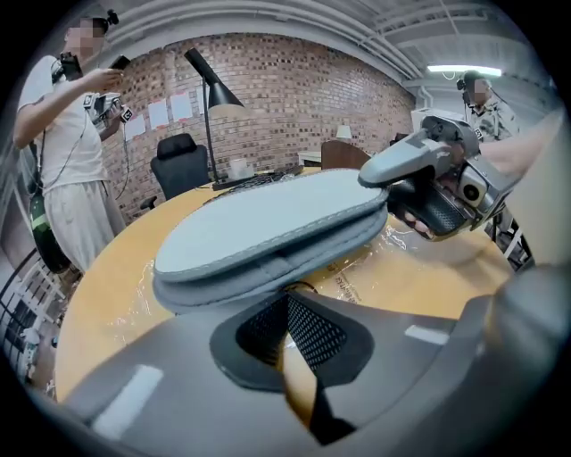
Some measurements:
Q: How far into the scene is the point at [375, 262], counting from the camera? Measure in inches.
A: 5
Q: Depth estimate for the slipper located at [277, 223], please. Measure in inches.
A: 4
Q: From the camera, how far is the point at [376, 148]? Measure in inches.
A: 80
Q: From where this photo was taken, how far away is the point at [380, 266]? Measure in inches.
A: 5
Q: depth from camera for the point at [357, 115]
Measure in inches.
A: 63
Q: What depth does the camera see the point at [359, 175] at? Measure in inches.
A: 5
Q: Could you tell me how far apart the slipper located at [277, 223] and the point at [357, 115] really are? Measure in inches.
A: 101
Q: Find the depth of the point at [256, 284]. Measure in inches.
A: 3
